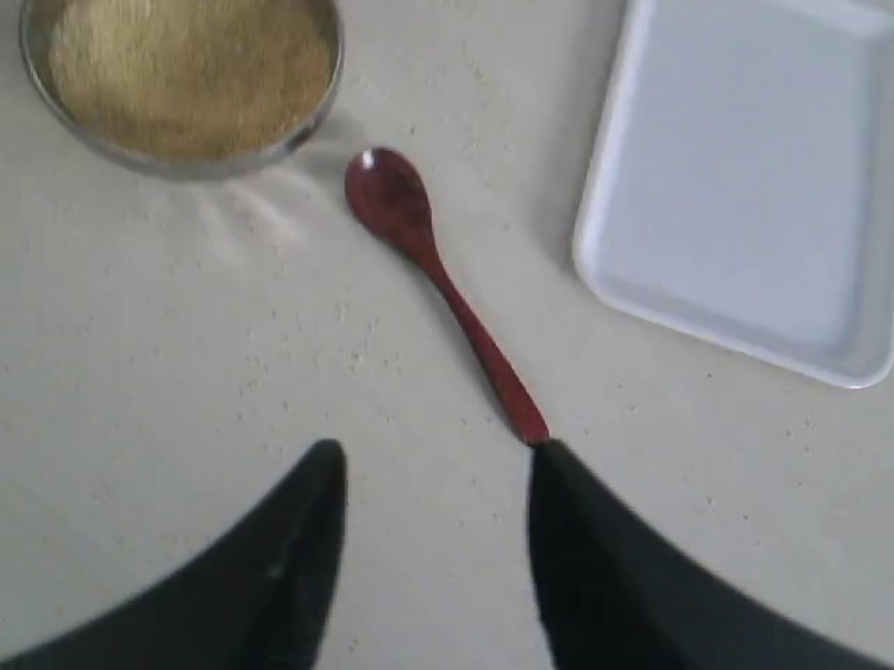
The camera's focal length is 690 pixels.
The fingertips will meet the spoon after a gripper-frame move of 2.7 cm left, 0.0 cm up and 26.0 cm forward.
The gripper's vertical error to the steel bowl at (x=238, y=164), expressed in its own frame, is 2.5 cm up.
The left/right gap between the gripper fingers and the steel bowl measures 8.6 cm left.
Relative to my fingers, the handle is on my right.
